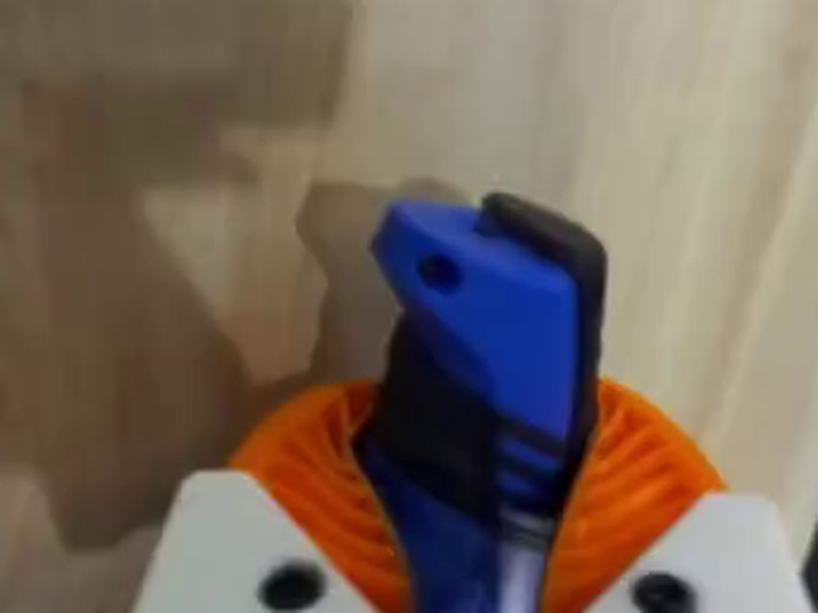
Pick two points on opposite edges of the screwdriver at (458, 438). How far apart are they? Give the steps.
True size ≈ 4.4 cm
Edge pixels: (364, 429), (582, 450)
Apparent size = √((582 - 364)² + (450 - 429)²) = 219 px
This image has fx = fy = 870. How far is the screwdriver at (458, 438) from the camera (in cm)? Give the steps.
Distance = focal length × true size / apparent size = 870 × 4.4 / 219 = 17.5 cm
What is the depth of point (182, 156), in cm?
16.8
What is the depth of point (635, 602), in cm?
13.6
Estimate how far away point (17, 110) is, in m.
0.149
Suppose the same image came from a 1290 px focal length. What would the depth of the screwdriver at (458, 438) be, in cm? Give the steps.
Distance = focal length × true size / apparent size = 1290 × 4.4 / 219 = 25.9 cm
